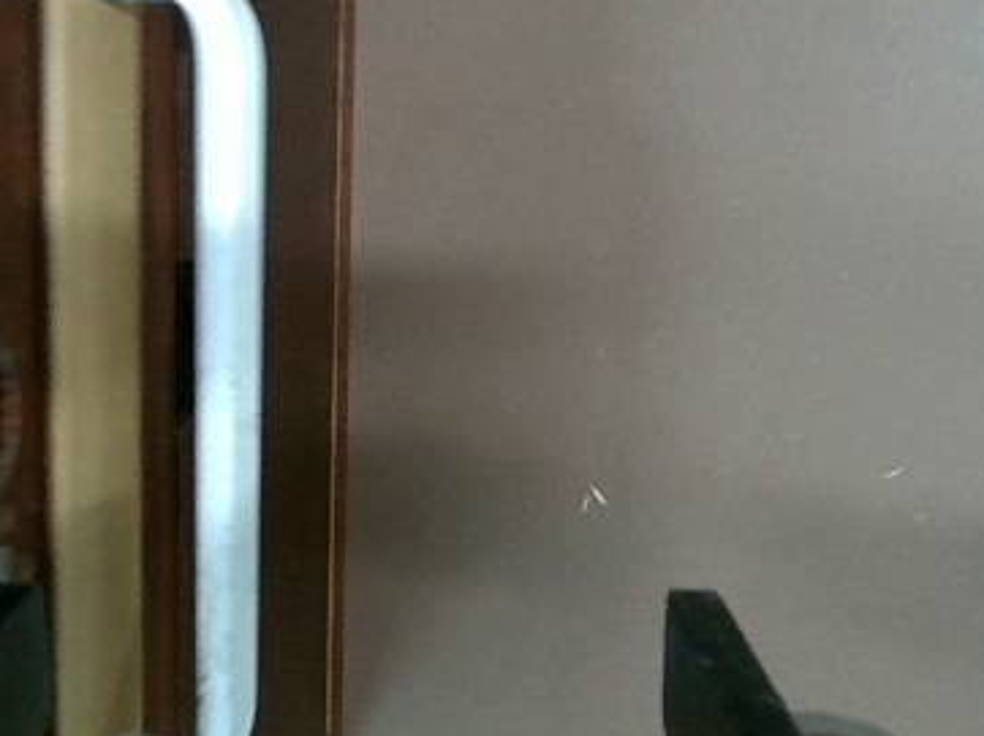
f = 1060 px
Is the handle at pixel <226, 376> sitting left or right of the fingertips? left
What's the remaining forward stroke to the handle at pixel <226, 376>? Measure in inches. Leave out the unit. 1.2
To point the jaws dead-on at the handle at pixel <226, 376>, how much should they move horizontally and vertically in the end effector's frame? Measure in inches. left: 1.0, up: 1.5
